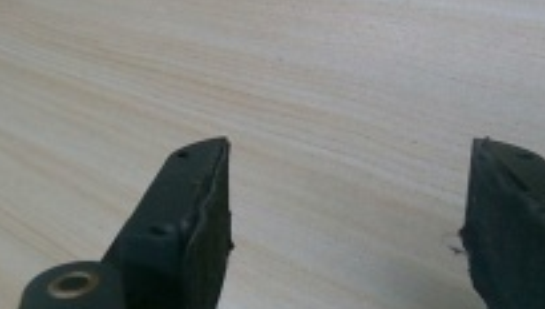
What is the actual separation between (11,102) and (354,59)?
0.154 metres

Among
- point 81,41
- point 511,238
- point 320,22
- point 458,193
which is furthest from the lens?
point 81,41

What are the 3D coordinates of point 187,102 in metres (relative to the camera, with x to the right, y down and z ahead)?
(-0.029, -0.018, 0.198)

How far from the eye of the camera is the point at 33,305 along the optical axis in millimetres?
66

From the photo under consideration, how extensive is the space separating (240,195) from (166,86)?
5.6cm

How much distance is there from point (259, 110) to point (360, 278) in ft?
0.208

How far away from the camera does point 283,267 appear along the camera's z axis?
15.7cm

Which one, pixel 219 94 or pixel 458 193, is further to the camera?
pixel 219 94

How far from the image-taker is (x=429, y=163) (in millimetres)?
147

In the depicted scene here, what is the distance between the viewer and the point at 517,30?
0.490 feet

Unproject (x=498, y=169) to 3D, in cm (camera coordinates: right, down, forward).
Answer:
(3.4, 0.2, 8.6)

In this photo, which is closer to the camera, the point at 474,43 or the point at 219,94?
the point at 474,43

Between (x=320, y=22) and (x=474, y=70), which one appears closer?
(x=474, y=70)

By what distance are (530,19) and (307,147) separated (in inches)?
2.74

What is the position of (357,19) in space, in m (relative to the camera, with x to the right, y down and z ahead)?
(0.026, -0.041, 0.176)

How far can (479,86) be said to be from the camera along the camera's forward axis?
0.148 meters

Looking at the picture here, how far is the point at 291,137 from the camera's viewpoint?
0.172 metres

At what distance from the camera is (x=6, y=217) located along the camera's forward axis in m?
0.220

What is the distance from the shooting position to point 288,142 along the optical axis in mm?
171

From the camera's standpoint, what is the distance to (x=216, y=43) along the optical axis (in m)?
0.201

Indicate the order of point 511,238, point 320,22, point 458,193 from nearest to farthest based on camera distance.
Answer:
point 511,238 < point 458,193 < point 320,22

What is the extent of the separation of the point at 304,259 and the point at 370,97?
0.161ft
